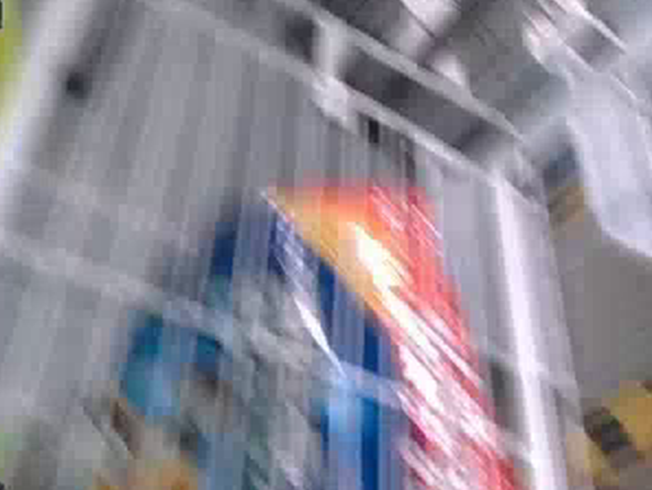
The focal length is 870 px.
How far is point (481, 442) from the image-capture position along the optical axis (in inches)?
14.41

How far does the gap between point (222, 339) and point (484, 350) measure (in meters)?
0.123

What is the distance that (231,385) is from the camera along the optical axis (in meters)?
0.396

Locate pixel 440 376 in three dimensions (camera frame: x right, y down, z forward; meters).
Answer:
(0.050, 0.058, 0.377)

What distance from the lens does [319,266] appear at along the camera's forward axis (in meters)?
0.408

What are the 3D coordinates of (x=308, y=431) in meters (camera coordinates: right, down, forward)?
(-0.007, 0.079, 0.365)

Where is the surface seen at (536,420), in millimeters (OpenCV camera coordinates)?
(94, 78, 382)

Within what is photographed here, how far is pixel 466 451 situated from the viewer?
36.2 centimetres

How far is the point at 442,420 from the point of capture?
365 millimetres

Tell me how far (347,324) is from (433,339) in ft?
0.129

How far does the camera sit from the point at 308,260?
411 millimetres

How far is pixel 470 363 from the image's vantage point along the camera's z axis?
39.0cm

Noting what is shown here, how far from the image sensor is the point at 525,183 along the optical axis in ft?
1.763

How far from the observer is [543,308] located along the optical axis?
0.439 m
